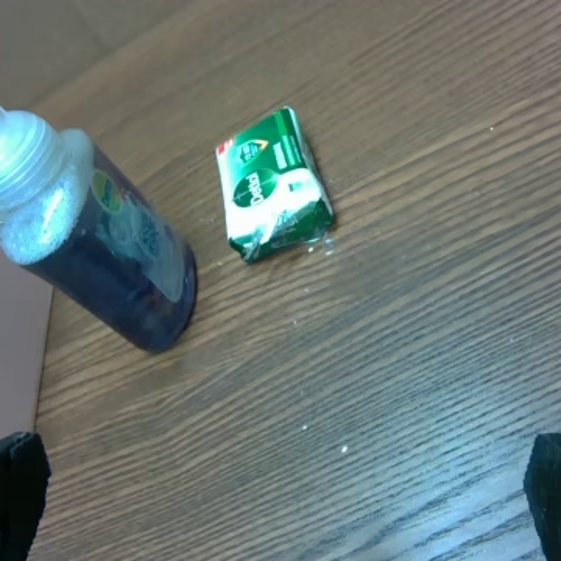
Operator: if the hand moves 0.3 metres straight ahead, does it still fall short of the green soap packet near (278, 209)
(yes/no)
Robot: No
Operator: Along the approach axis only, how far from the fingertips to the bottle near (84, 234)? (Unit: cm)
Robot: 13.6 centimetres from the fingertips.
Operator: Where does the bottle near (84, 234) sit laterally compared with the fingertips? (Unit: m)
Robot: Should be 0.086 metres left.
